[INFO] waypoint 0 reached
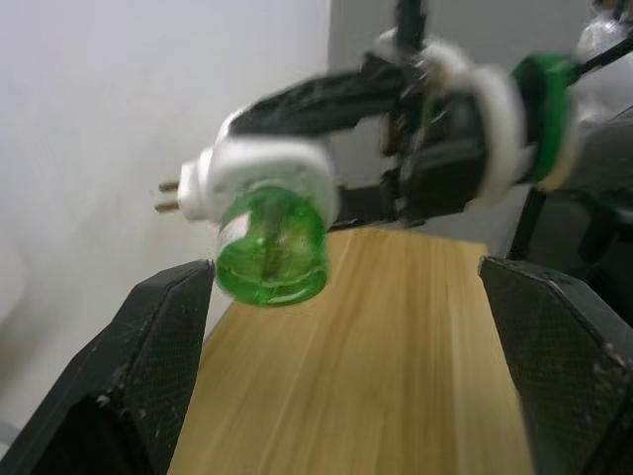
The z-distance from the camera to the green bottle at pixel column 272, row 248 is five inches.
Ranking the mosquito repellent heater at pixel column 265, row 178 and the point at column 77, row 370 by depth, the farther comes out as the mosquito repellent heater at pixel column 265, row 178.
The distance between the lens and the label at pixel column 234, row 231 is five inches.
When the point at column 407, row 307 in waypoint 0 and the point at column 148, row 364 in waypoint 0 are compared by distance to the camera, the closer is the point at column 148, row 364 in waypoint 0.
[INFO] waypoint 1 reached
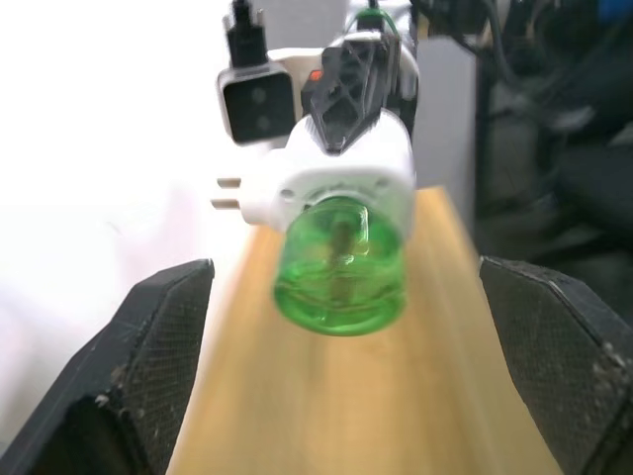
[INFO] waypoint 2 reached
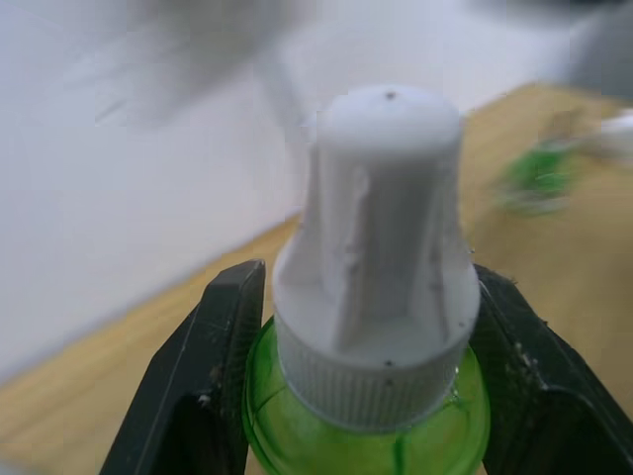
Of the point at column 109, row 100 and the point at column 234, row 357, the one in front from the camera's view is the point at column 234, row 357.
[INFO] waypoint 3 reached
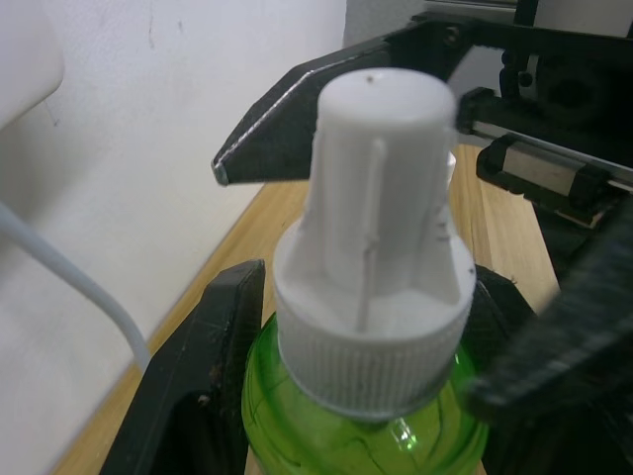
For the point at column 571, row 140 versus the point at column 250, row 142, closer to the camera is the point at column 250, row 142.
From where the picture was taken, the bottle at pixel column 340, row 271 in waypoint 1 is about five inches away.
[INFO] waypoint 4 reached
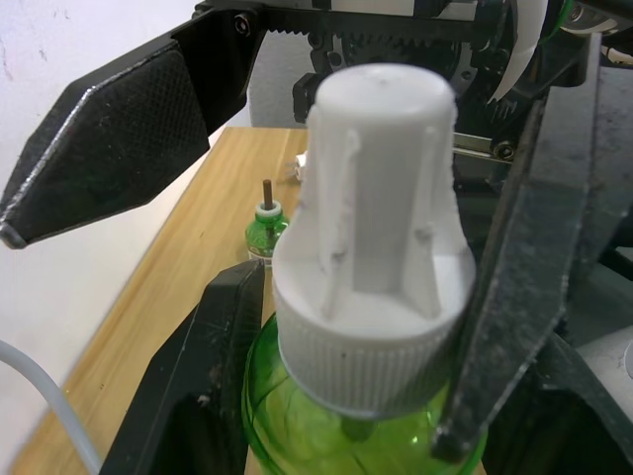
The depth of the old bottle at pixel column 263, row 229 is fourteen inches.
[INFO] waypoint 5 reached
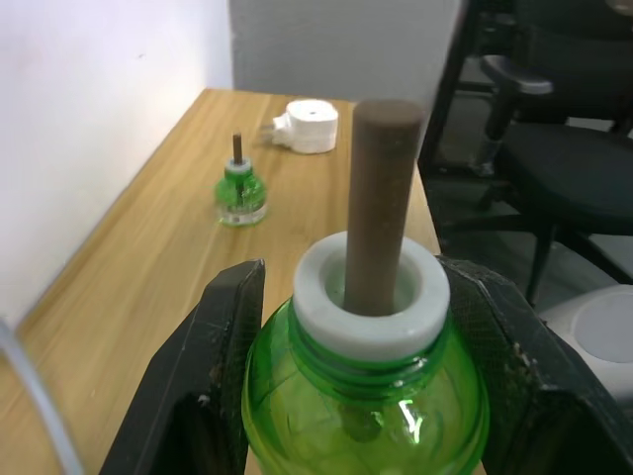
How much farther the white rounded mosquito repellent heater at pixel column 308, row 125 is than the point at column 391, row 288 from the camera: fourteen inches.
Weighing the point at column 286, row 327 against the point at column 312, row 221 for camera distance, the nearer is the point at column 286, row 327.
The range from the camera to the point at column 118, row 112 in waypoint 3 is eight inches.
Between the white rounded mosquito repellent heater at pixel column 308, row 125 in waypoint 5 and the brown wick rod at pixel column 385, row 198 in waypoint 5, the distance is fifteen inches.
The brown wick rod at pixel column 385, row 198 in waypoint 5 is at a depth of two inches.
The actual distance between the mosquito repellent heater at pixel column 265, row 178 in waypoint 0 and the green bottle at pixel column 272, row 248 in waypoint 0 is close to one inch.
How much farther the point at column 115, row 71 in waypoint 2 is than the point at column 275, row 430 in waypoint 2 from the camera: six inches.
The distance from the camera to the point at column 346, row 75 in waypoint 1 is six inches.
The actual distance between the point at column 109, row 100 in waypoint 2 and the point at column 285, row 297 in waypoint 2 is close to nine inches.
